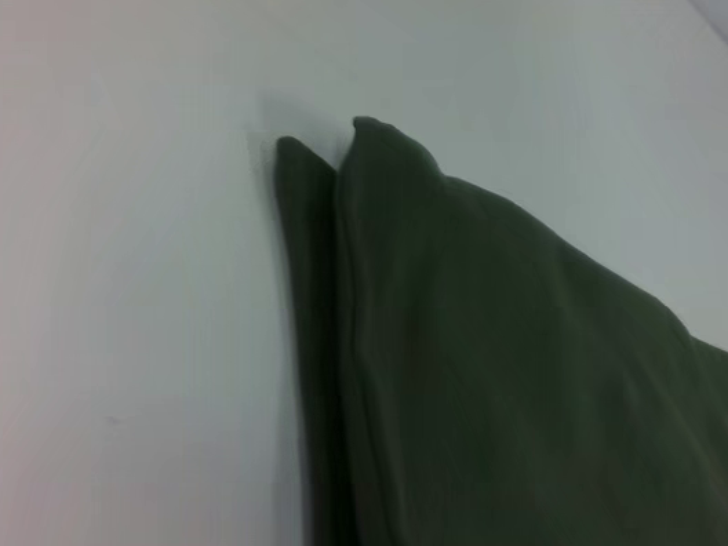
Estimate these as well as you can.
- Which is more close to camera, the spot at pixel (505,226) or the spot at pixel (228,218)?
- the spot at pixel (228,218)
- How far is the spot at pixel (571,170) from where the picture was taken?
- 0.475 m
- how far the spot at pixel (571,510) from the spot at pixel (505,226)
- 0.100 m
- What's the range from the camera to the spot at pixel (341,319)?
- 0.243 m
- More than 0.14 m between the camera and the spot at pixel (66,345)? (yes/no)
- yes
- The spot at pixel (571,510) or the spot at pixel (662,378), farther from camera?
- the spot at pixel (662,378)
